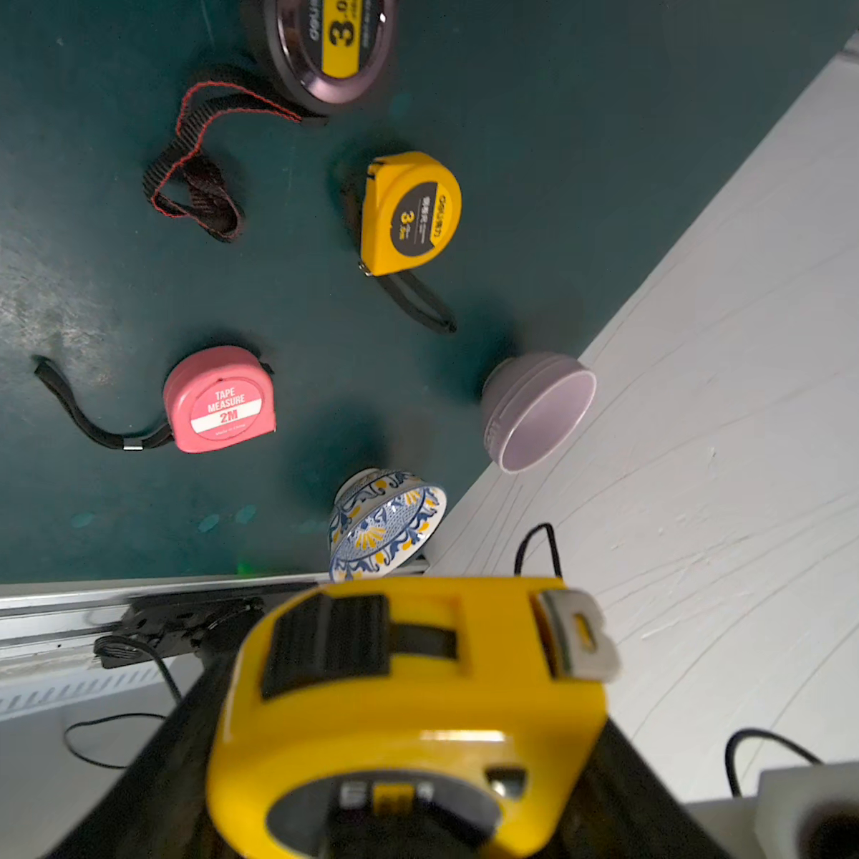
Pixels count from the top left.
| jaw tip to the dark round tape measure at (324,43) distance | 19.4 cm |
| jaw tip to the pink tape measure at (220,389) distance | 20.3 cm |
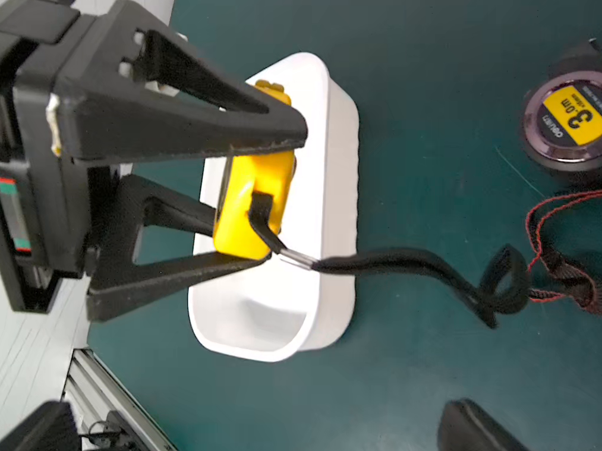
| jaw tip to the small yellow tape measure at (253,173) distance | 9.1 cm |
